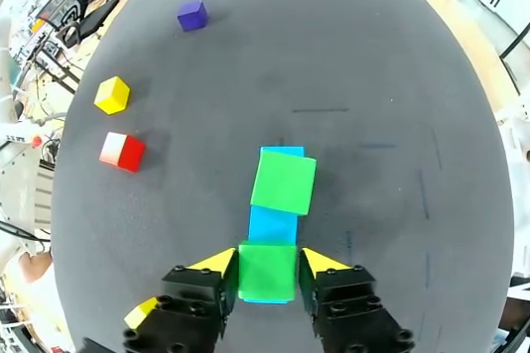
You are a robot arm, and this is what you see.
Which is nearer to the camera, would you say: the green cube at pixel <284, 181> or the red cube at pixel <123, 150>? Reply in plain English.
From the camera's viewpoint, the closer of the green cube at pixel <284, 181> and the red cube at pixel <123, 150> is the green cube.
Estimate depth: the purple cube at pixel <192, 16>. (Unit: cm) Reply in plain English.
Seen from the camera, the purple cube at pixel <192, 16> lies at a depth of 18.9 cm.
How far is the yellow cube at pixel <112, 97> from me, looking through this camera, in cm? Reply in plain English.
The distance between the lens and the yellow cube at pixel <112, 97> is 16.3 cm.
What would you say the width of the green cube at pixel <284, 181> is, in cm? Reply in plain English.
The green cube at pixel <284, 181> has a width of 2.9 cm.
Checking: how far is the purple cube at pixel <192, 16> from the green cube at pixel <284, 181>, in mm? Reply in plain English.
The green cube at pixel <284, 181> lies at a distance from the purple cube at pixel <192, 16> of about 244 mm.
